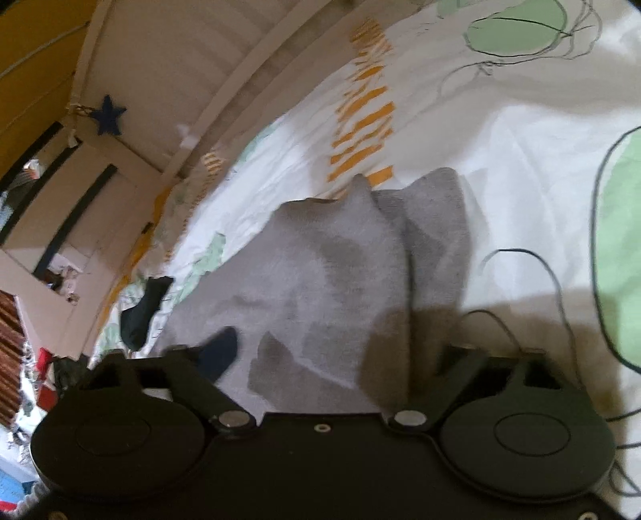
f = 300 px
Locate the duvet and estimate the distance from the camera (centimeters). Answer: x=521, y=160, 11.9 cm
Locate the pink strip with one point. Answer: I can't spot any pink strip.
